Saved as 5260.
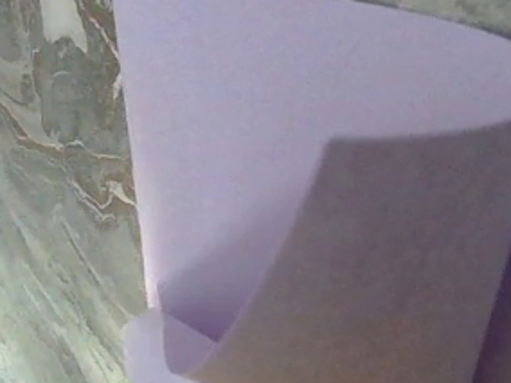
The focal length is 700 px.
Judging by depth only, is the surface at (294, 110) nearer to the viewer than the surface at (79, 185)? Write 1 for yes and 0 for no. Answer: 1
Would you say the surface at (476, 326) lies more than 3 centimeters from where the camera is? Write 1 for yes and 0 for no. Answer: 1
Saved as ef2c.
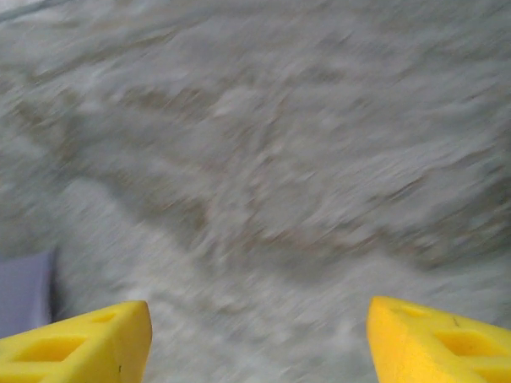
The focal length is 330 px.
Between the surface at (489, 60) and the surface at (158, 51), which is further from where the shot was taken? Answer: the surface at (158, 51)
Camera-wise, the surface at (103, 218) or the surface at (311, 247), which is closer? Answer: the surface at (311, 247)
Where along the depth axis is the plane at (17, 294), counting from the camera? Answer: 30.9 centimeters
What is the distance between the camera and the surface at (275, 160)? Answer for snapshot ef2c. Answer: 29.8 centimeters
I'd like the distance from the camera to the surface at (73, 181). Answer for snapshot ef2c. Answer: 34.4 centimeters
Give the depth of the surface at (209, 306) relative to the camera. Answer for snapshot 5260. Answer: 10.4 centimeters
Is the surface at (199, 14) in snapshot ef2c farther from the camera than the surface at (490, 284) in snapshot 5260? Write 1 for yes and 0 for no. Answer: 1
